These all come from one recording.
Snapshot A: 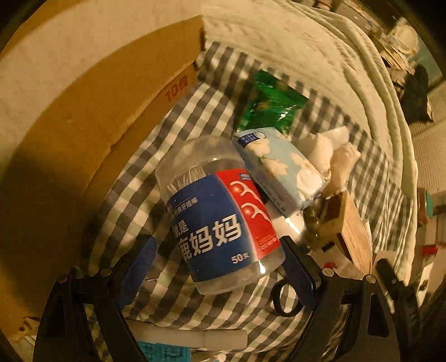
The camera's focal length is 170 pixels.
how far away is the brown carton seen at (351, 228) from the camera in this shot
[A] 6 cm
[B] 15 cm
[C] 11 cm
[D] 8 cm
[C] 11 cm
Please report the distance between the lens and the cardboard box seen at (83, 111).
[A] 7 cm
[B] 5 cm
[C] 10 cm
[B] 5 cm
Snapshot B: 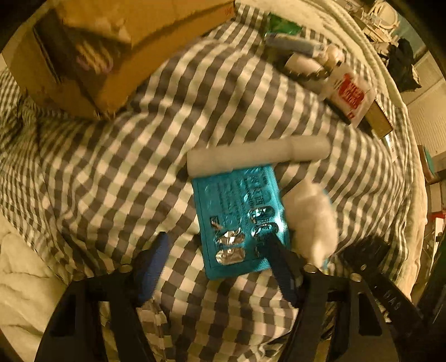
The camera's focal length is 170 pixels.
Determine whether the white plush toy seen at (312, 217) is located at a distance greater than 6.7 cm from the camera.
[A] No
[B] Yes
[B] Yes
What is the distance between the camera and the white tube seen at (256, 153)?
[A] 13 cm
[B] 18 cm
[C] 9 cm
[A] 13 cm
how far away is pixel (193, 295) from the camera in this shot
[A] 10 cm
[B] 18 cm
[A] 10 cm
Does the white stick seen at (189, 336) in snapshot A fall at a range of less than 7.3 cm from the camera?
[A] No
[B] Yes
[A] No
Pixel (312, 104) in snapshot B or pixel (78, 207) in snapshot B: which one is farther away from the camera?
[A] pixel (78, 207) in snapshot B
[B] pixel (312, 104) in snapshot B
[B] pixel (312, 104) in snapshot B
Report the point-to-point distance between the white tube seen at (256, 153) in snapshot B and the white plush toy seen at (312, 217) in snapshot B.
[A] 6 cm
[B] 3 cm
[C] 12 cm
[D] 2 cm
[A] 6 cm
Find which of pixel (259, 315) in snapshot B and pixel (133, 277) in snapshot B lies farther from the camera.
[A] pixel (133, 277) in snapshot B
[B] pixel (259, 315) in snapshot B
[B] pixel (259, 315) in snapshot B
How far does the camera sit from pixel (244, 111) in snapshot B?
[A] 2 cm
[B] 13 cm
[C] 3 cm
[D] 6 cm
[B] 13 cm
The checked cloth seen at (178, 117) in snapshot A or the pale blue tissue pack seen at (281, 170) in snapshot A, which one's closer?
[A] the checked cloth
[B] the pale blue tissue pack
[B] the pale blue tissue pack
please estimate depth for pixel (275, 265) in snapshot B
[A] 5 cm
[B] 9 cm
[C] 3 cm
[B] 9 cm
